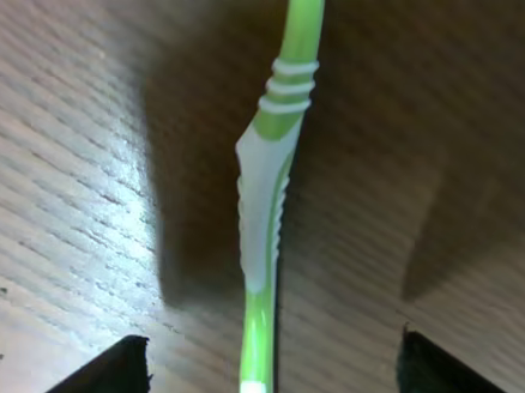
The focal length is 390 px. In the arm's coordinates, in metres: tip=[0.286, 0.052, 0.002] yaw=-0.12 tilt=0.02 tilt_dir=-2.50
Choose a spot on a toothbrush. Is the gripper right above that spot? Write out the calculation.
Toothbrush: pixel (270, 137)
Spot straight below the gripper: (261, 327)
Error right in the image ~ 0.002 m
Error up in the image ~ 0.053 m
Image right, in the arm's axes = (cos(yaw), sin(yaw)) = (cos(-0.12), sin(-0.12)) = (0.993, -0.120)
Image up, in the arm's axes = (-sin(yaw), cos(yaw)) = (0.120, 0.993)
Move = error right * image right + error up * image up = 0.002 * (0.993, -0.120) + 0.053 * (0.120, 0.993) = (0.008, 0.052) m
Goal = tip + move = (0.286, 0.052) + (0.008, 0.052) = (0.294, 0.104) m
Length of the move = sqrt(0.008**2 + 0.052**2) = 0.053 m
Lined up (within 0.02 m)? 0.053 >= 0.02, so no
